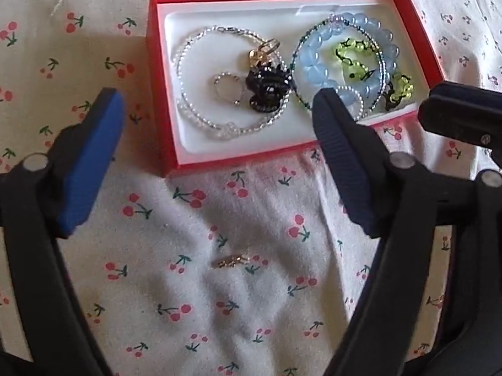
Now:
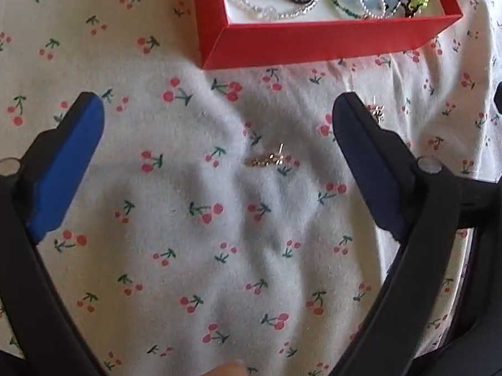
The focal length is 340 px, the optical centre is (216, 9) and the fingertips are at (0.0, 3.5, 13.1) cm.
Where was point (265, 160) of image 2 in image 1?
[232, 262]
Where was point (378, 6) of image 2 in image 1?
[355, 101]
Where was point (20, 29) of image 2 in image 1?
out of view
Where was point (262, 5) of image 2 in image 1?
[221, 122]
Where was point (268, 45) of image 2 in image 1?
[230, 159]
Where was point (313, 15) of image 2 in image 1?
[281, 124]
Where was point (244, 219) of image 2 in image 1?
[213, 313]
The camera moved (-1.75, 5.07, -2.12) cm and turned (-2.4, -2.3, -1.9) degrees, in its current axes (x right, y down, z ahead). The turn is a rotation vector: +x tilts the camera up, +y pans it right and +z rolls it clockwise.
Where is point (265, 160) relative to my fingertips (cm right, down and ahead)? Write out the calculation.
In image 1: (232, 262)
Lens distortion: too large to triangulate
Depth: about 17.9 cm
Right of the camera: about 2.8 cm
Down from the camera: about 8.6 cm
Offset = (right, down, depth) - fingertips = (2.8, 8.6, 17.9) - (0.0, 3.5, 13.1) = (2.8, 5.1, 4.8) cm
Is that point where the fingertips would close? no
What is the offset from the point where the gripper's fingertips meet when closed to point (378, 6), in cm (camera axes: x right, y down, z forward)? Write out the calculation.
In image 1: (355, 101)
Lens distortion: too large to triangulate
Depth: about 19.6 cm
Right of the camera: about 10.2 cm
Down from the camera: about -0.2 cm
Offset = (right, down, depth) - fingertips = (10.2, -0.2, 19.6) - (0.0, 3.5, 13.1) = (10.2, -3.7, 6.5) cm
Is that point where the fingertips would close? no
